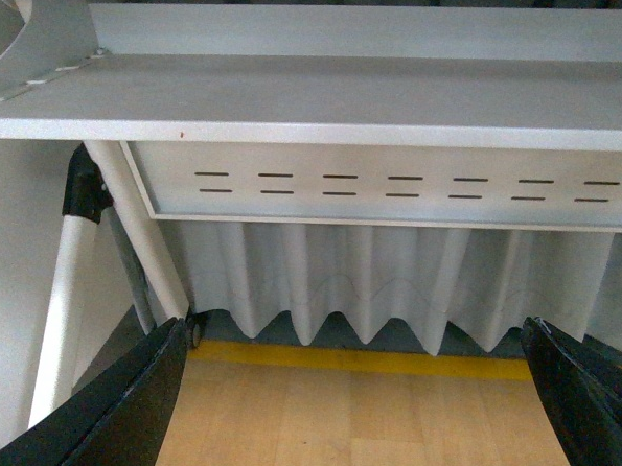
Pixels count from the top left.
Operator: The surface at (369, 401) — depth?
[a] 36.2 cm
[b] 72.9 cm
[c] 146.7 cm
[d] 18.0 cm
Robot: [b] 72.9 cm
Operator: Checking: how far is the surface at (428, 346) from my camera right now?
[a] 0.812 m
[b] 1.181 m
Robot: [a] 0.812 m
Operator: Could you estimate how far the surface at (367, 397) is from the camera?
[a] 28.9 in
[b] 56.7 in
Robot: [a] 28.9 in
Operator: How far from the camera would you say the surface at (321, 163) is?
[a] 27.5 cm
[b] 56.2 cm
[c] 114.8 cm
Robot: [b] 56.2 cm
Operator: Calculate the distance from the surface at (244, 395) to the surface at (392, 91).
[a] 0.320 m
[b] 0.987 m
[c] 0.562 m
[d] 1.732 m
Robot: [c] 0.562 m
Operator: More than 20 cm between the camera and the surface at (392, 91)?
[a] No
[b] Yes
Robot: [b] Yes
